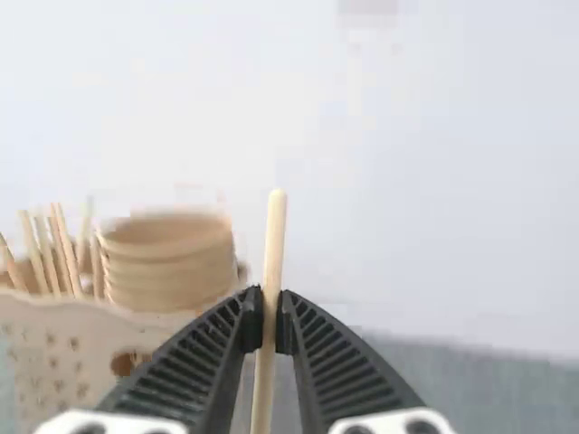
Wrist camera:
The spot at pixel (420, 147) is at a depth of 17.3 in.
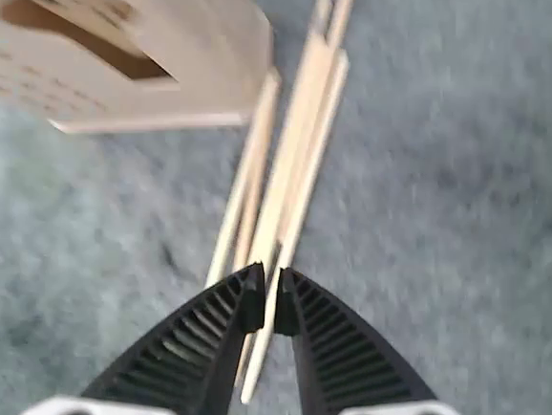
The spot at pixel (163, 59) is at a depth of 7.3 in.
